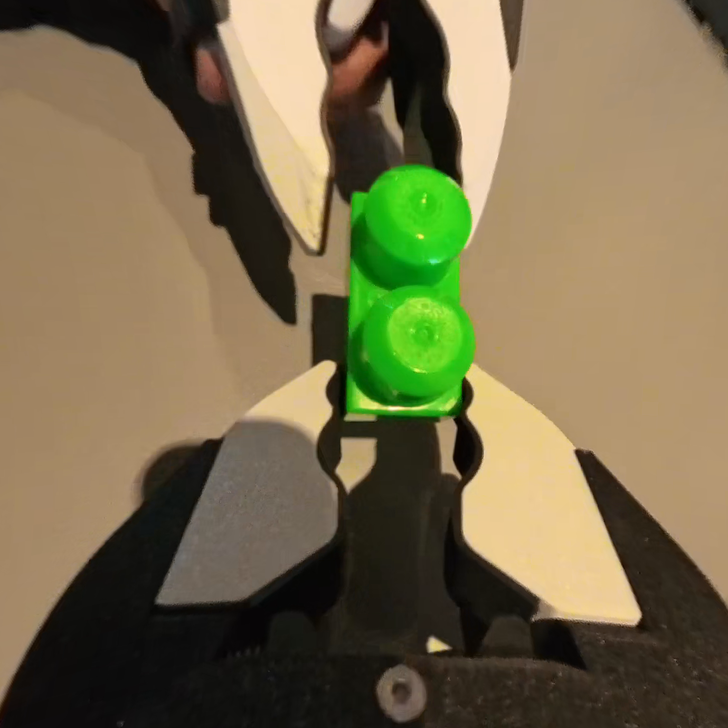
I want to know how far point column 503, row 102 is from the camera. 13.5 centimetres
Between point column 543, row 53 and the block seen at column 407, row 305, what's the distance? 31.3 centimetres
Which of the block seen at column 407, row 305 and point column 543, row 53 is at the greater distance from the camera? point column 543, row 53
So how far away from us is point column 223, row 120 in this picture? 23.0 centimetres
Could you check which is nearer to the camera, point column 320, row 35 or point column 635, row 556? point column 635, row 556
